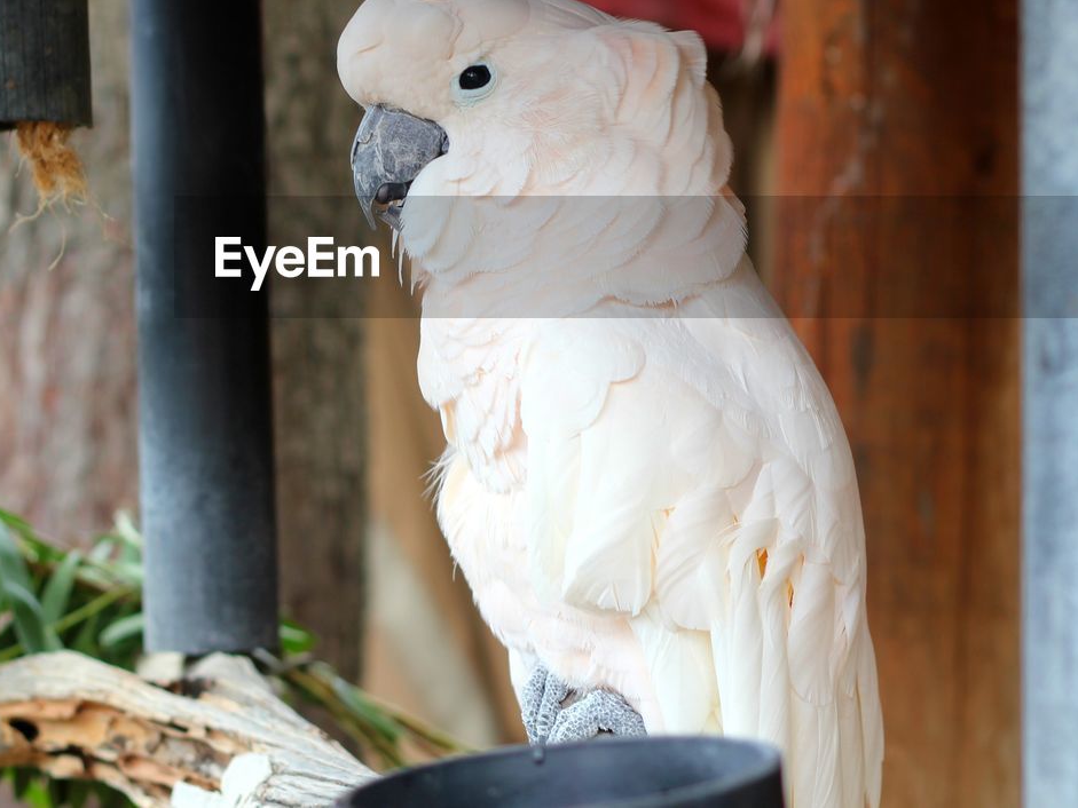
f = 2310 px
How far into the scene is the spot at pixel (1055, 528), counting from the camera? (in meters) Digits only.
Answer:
0.832
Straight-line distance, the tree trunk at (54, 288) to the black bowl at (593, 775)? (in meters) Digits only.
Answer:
0.712
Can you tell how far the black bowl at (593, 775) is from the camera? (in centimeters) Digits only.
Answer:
74.1
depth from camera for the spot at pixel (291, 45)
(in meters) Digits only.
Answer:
1.440
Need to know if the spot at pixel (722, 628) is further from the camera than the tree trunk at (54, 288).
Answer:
No
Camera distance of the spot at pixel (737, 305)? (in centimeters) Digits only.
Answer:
89.5
